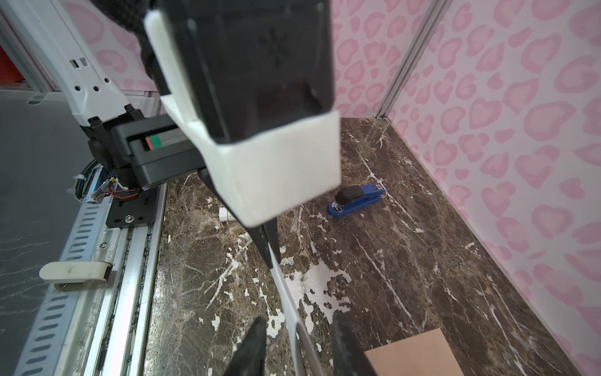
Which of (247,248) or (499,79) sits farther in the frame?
(499,79)

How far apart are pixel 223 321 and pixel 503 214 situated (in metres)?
0.645

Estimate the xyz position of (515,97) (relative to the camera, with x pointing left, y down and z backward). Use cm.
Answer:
(-49.0, -19.2, -47.5)

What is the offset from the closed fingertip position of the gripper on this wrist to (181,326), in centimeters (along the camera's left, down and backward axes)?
(16.9, 13.6, -20.9)

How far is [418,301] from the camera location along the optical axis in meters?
0.397

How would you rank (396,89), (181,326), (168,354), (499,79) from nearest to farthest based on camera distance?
(168,354), (181,326), (499,79), (396,89)

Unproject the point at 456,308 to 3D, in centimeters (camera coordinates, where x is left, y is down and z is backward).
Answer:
(-30.3, 21.7, -40.4)

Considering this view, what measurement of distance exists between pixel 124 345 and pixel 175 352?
0.065m

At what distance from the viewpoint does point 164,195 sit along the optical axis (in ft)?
1.382

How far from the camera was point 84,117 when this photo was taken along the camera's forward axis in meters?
0.281

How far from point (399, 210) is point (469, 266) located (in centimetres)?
18.0

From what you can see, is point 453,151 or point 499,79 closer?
point 499,79

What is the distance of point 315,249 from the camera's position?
41.7 cm

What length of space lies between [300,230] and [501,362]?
0.409 m

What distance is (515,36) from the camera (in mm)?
472

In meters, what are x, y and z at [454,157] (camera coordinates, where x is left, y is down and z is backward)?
(-0.448, -0.083, -0.606)

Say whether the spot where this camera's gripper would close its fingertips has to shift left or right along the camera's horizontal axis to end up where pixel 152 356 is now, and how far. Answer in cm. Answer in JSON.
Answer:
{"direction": "left", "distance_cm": 19.3}

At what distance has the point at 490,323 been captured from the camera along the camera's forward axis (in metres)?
0.400

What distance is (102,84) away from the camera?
29.0 cm

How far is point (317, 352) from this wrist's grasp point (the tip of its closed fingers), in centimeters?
28.7

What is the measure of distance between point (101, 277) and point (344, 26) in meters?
0.756

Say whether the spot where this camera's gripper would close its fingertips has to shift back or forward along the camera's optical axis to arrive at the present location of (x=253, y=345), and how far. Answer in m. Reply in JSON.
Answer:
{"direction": "back", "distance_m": 0.023}

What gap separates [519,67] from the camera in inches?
18.41

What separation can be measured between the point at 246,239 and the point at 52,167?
1.297 feet

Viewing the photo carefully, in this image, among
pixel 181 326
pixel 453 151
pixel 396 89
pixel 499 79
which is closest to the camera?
pixel 181 326

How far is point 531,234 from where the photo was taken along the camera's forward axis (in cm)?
45.8
